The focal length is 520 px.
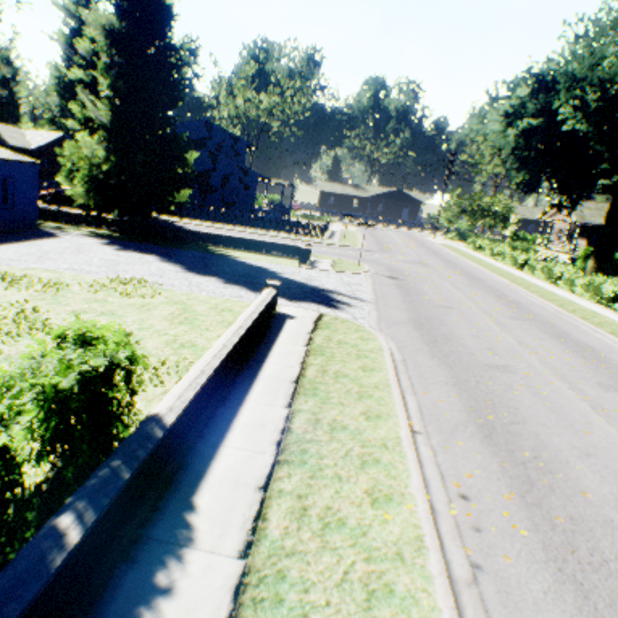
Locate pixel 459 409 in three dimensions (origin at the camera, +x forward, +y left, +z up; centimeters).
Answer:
(1079, -300, -206)

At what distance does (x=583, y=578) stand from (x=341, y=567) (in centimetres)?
292

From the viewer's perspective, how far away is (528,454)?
919 cm

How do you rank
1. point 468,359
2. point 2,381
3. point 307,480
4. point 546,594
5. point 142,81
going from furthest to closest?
point 142,81 → point 468,359 → point 307,480 → point 546,594 → point 2,381

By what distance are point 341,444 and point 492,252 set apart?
4555 centimetres

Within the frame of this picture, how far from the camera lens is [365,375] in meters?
11.6

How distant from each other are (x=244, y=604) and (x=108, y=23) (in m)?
29.6

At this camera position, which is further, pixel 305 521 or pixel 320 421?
pixel 320 421

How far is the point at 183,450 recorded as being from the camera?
7.03 meters

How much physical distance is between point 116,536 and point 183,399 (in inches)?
89.0

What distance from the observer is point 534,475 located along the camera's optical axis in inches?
333

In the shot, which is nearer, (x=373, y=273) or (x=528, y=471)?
(x=528, y=471)

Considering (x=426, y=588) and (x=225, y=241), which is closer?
(x=426, y=588)

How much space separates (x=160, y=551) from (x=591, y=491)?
663 cm

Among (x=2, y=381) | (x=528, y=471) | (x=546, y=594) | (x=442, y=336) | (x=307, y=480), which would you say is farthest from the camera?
(x=442, y=336)

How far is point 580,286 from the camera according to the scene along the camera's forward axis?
104 feet

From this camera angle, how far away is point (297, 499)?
6.40 m

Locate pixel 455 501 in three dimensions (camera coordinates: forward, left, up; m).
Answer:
(7.28, -2.00, -2.68)

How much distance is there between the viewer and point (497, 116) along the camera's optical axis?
39.7 m

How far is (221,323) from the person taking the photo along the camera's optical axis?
14.2 m

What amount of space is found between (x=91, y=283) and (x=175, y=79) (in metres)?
16.3

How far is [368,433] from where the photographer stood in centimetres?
866

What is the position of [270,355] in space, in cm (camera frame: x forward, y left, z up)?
(1183, 94, -110)
